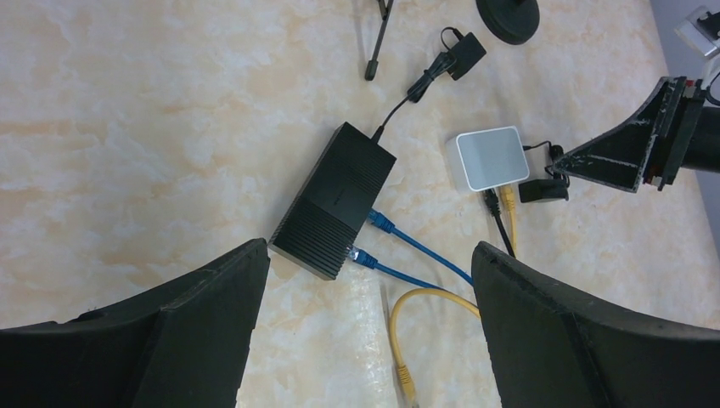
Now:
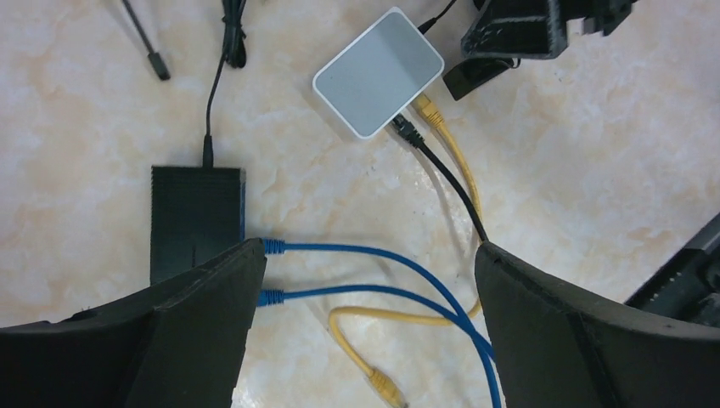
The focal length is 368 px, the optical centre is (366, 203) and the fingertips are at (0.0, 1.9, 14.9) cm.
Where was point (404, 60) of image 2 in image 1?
[510, 158]
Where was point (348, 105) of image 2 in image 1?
[470, 163]
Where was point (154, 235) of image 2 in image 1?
[316, 171]
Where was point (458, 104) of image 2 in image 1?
[521, 206]
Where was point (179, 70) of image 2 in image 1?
[376, 80]
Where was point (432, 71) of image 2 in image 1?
[522, 175]
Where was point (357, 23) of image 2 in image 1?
[484, 122]
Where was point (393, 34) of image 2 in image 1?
[509, 140]
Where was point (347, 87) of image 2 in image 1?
[474, 153]
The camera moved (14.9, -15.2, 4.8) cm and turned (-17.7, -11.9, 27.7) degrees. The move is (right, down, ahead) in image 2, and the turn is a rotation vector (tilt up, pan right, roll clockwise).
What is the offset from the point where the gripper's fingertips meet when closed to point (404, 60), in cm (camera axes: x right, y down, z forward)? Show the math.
Match in image 1: (510, 158)
Lens distortion: small
Without the rotation = (510, 158) rotated by (17.7, 11.9, -27.7) degrees = (551, -77)
Disparity in x = 551 − 404 = 147 px
Pixels from centre = 551 − 366 = 185 px
Depth = (focal length × move right − pixels from centre × move ahead) / disparity = (368 × 14.9 − 185 × 4.8) / 147 = (5483.2 − 888) / 147 = 4595.2 / 147 = 31.3 cm
Right of the camera = (x − centre x) × depth / focal length = (404 − 366) × 31.3 / 368 = 3.2 cm
Down from the camera = (y − centre y) × depth / focal length = (60 − 203) × 31.3 / 368 = -12.2 cm
From the fingertips = (right, down, depth) − fingertips = (3.2, -12.2, 31.3) − (0.0, 1.9, 14.9) = (3.2, -14.1, 16.4) cm
Between the fingers? no
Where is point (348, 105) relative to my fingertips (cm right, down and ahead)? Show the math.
Match in image 1: (470, 163)
Lens distortion: small
Without the rotation = (470, 163) rotated by (17.7, 11.9, -27.7) degrees = (505, -40)
Disparity in x = 505 − 348 = 157 px
Pixels from centre = 505 − 366 = 139 px
Depth = (focal length × move right − pixels from centre × move ahead) / disparity = (368 × 14.9 − 139 × 4.8) / 157 = (5483.2 − 667.2) / 157 = 4816 / 157 = 30.7 cm
Right of the camera = (x − centre x) × depth / focal length = (348 − 366) × 30.7 / 368 = -1.5 cm
Down from the camera = (y − centre y) × depth / focal length = (105 − 203) × 30.7 / 368 = -8.2 cm
From the fingertips = (right, down, depth) − fingertips = (-1.5, -8.2, 30.7) − (0.0, 1.9, 14.9) = (-1.5, -10.1, 15.8) cm
Between the fingers? no
